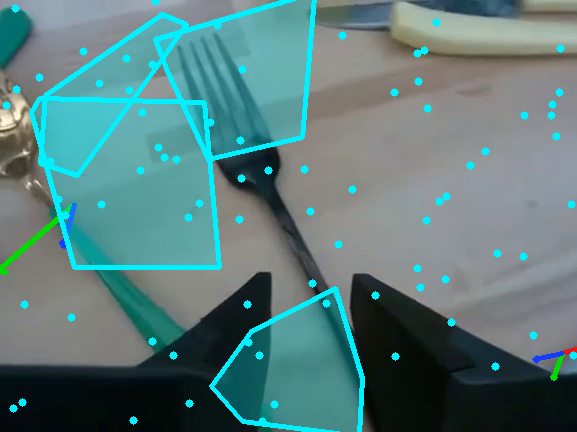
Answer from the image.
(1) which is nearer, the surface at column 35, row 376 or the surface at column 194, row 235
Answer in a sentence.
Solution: Checking the surface at column 35, row 376 against the surface at column 194, row 235, the one with less depth is the surface at column 35, row 376.
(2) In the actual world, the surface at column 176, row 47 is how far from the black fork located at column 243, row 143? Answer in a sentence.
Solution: The black fork located at column 243, row 143 lies at a distance from the surface at column 176, row 47 of about 66mm.
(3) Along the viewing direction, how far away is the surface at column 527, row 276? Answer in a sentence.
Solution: The photo places the surface at column 527, row 276 at a depth of 163mm.
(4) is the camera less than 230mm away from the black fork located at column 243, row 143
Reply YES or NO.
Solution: YES
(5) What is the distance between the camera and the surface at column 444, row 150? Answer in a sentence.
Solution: In camera coordinates, the surface at column 444, row 150 has a depth of 183mm.
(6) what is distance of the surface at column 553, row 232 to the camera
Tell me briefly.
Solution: The depth of the surface at column 553, row 232 is 173mm.
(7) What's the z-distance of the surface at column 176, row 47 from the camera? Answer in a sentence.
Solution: In camera coordinates, the surface at column 176, row 47 has a depth of 188mm.
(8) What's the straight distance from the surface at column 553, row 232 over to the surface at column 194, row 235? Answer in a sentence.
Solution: The straight-line distance between the surface at column 553, row 232 and the surface at column 194, row 235 is 153mm.
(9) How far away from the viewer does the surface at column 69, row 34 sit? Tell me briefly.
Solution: The depth of the surface at column 69, row 34 is 184mm.
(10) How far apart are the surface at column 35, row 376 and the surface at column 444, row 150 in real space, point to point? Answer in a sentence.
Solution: Measured point to point, the surface at column 35, row 376 and the surface at column 444, row 150 are 182mm apart.
